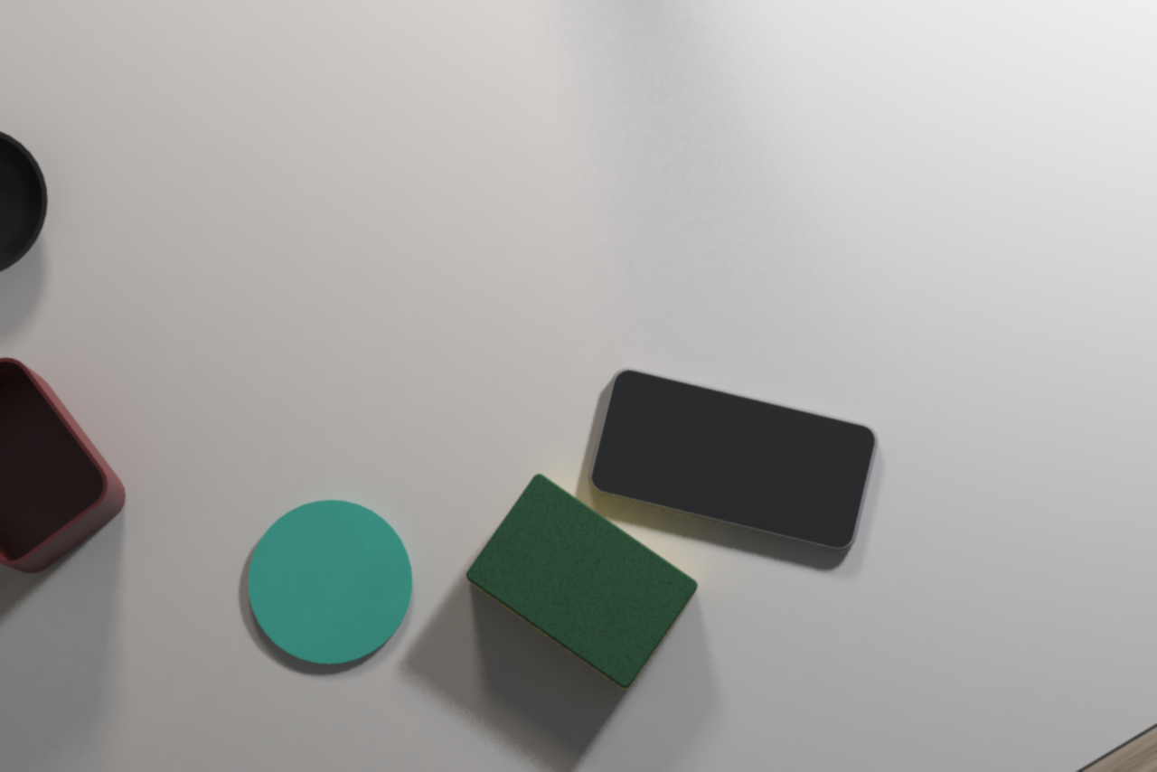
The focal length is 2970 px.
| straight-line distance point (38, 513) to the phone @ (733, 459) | 1.3 ft. |
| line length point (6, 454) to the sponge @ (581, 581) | 1.1 ft. |
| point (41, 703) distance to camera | 5.3 ft. |
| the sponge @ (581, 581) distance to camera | 5.2 ft. |
